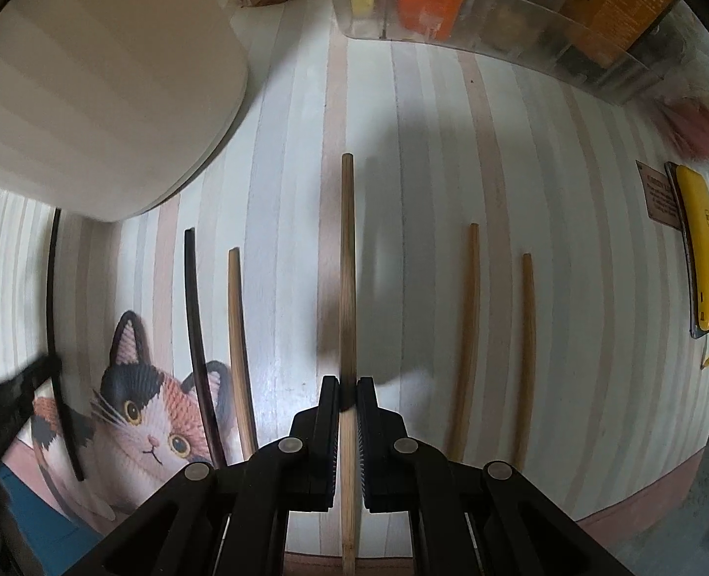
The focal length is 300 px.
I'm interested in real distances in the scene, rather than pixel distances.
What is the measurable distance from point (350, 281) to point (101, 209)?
14.5 centimetres

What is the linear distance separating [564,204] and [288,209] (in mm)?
148

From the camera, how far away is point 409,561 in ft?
0.414

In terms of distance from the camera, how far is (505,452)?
12.9cm

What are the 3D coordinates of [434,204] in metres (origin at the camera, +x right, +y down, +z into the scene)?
(0.038, -0.040, 0.137)

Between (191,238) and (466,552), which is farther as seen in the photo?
(191,238)

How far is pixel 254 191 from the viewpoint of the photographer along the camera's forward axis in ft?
0.459

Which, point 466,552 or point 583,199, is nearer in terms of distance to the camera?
point 466,552

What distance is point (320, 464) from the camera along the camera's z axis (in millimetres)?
71

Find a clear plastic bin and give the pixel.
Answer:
(497, 17)

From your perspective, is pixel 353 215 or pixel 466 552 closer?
pixel 466 552

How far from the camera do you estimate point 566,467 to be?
12.6 cm

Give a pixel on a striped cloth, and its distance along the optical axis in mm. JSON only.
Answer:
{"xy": [570, 268], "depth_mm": 133}

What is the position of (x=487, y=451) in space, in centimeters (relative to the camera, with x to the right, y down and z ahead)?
(6.9, 8.3, 12.9)

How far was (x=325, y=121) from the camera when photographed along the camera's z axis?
14.1cm

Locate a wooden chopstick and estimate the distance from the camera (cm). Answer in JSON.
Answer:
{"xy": [347, 268], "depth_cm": 12.6}

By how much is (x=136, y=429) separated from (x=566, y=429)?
25.6 centimetres

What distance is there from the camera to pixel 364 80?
14.2cm

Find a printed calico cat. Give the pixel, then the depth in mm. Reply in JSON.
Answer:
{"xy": [151, 416], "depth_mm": 136}

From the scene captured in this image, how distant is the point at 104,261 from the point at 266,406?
0.447ft

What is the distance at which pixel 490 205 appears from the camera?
0.136m
